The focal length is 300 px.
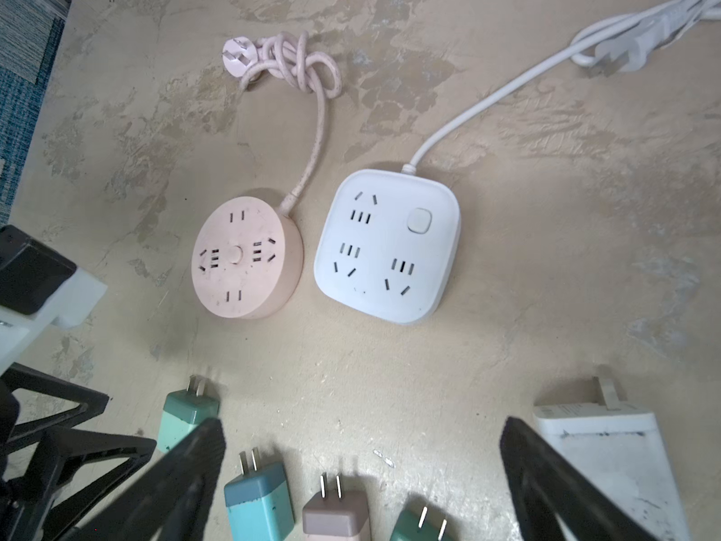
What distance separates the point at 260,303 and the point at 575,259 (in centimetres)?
22.9

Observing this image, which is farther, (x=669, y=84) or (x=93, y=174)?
(x=93, y=174)

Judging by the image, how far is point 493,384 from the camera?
0.205 meters

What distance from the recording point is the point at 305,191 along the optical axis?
0.284 metres

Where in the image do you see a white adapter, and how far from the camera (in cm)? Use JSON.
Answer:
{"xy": [609, 450], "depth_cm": 15.4}

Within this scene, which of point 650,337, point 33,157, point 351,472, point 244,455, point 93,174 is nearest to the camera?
point 650,337

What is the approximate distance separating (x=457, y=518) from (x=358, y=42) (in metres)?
0.375

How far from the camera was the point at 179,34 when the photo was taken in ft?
1.298

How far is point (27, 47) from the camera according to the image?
53.9cm

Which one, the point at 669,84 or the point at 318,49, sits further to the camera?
the point at 318,49

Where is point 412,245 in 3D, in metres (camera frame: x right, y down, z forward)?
(0.036, -0.016, 0.209)

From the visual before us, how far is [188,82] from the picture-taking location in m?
0.373

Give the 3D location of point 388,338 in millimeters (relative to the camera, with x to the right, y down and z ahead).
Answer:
(22, 49, 234)

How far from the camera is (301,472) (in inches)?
9.55

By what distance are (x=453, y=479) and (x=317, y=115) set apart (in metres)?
0.304

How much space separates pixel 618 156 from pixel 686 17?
8.3cm

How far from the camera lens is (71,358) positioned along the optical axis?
36.5 centimetres

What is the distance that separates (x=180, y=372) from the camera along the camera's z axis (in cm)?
30.2
